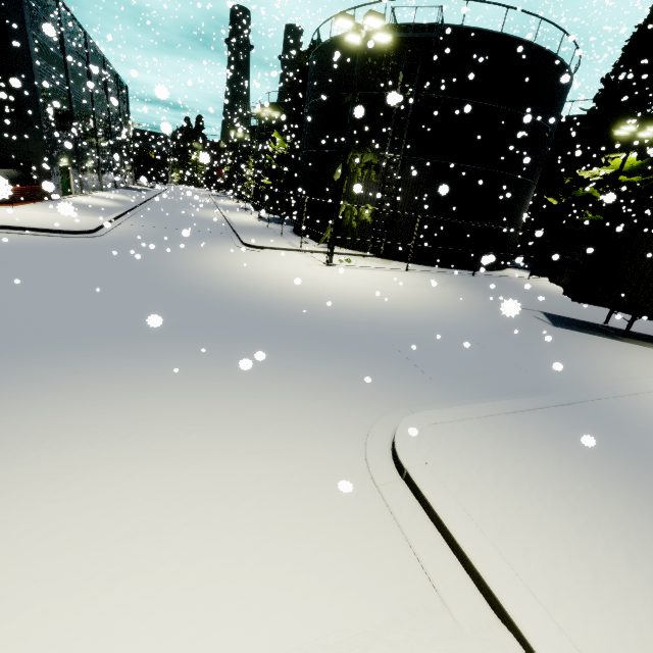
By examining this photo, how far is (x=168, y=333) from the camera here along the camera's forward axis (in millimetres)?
7680

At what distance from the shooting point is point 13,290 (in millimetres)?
8750

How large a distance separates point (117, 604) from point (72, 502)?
1.33 meters

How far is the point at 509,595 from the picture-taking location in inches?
121

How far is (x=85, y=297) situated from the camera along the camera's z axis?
8961 millimetres

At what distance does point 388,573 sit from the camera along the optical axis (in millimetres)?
3381

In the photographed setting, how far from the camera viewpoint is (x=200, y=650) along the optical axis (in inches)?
104

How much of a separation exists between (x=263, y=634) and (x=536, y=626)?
2.37 meters

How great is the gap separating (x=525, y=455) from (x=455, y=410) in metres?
1.21

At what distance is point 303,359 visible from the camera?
24.3 feet

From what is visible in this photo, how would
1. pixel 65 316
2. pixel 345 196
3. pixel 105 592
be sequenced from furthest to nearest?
1. pixel 345 196
2. pixel 65 316
3. pixel 105 592

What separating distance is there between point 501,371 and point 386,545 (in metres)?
6.11

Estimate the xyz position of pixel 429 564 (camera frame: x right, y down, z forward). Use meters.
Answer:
(1.08, 2.51, 3.44)

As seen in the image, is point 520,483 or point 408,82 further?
point 408,82

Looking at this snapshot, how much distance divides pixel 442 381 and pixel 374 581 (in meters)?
4.81

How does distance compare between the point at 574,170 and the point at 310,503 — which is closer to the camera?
the point at 310,503

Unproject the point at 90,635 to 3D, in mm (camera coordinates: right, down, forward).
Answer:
(-1900, 2483, 2627)

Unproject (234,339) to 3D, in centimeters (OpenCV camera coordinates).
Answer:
(-223, 31, 788)

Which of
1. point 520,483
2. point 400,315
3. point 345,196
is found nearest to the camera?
point 520,483

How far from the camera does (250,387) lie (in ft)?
20.1

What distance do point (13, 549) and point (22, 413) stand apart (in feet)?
7.58

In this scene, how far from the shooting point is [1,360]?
5812 millimetres

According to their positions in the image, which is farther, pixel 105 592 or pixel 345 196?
pixel 345 196
